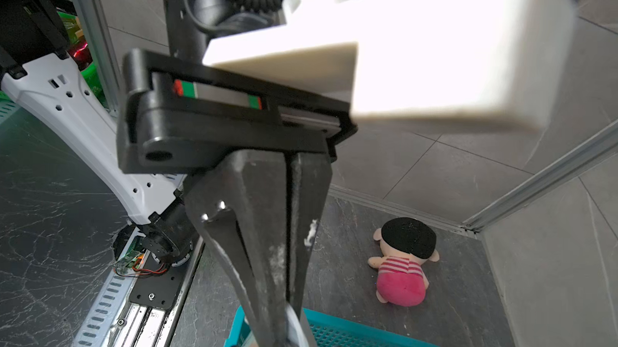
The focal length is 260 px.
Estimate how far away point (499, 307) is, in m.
0.608
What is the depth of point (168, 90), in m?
0.084
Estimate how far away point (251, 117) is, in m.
0.100
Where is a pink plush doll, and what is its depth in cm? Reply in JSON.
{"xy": [406, 238], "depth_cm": 54.7}
